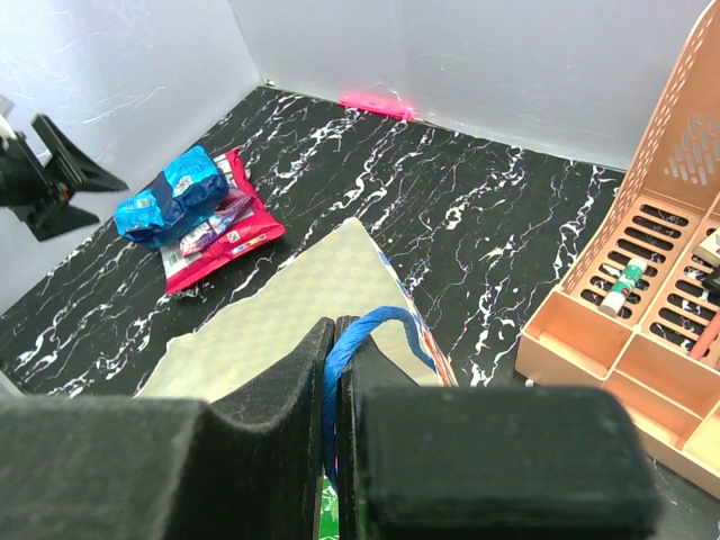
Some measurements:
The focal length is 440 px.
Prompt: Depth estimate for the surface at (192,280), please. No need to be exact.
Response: approx. 64 centimetres

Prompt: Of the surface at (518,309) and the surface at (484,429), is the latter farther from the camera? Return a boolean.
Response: false

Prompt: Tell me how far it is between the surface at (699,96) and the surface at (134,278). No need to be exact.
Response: approx. 78 centimetres

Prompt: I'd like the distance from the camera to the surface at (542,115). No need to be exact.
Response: approx. 67 centimetres

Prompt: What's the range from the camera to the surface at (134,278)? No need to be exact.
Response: approx. 70 centimetres

